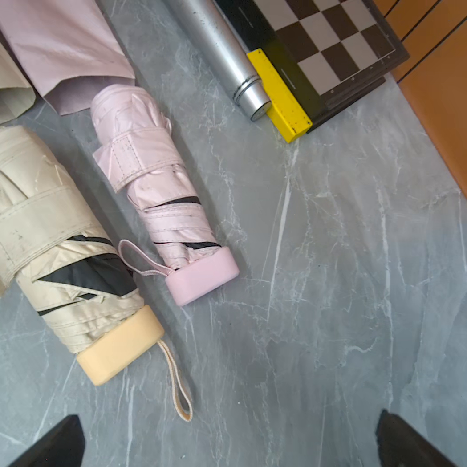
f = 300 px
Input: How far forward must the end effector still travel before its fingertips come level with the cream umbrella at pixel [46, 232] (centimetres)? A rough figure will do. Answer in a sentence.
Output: The fingertips would come level with the cream umbrella at pixel [46, 232] after a forward move of 10 cm.
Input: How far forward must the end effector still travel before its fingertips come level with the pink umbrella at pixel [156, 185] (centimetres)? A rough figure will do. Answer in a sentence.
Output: The fingertips would come level with the pink umbrella at pixel [156, 185] after a forward move of 15 cm.
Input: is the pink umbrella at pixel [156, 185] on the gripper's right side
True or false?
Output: False.
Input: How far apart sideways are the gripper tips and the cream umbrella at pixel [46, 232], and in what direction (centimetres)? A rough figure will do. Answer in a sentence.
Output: The left-right offset of the cream umbrella at pixel [46, 232] with respect to the end effector is 11 cm to the left.
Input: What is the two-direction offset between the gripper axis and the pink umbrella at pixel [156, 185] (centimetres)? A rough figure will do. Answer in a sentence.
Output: It's 6 cm to the left and 4 cm up in the gripper's frame.
